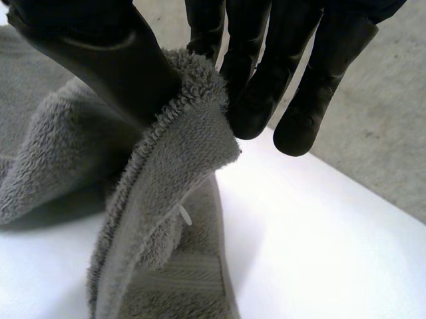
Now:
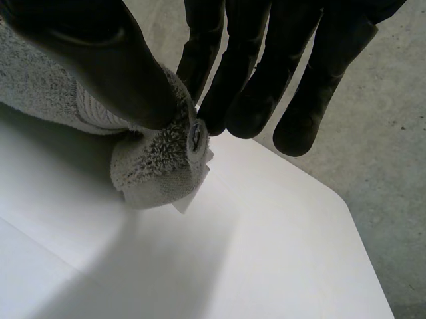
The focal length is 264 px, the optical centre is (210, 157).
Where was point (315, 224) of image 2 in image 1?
[413, 267]
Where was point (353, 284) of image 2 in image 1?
out of view
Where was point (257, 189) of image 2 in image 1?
[343, 222]
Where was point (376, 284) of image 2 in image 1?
out of view
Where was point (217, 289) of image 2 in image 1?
out of view
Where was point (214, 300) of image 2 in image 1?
out of view
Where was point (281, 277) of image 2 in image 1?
out of view
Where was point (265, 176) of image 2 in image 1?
[348, 206]
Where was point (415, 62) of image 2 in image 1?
out of view
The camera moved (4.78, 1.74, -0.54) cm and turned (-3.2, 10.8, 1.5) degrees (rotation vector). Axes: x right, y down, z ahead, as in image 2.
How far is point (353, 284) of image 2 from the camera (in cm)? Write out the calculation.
Match in image 1: out of view, so can't triangulate
Depth ≈ 36.2 cm
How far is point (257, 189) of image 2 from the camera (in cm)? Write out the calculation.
Match in image 1: (343, 222)
Lens distortion: small
Without the rotation = (343, 222) rotated by (3.2, -10.8, -1.5) degrees = (286, 200)
Disparity in x = 286 − 257 = 29 px
Pixels from centre = 286 − 210 = 76 px
Depth = (focal length × move right − pixels from centre × move ahead) ÷ disparity = (264 × 4.78 − 76 × (-0.54)) ÷ 29 = (1261.92 − (-41.04)) ÷ 29 = 1302.96 ÷ 29 = 44.9 cm
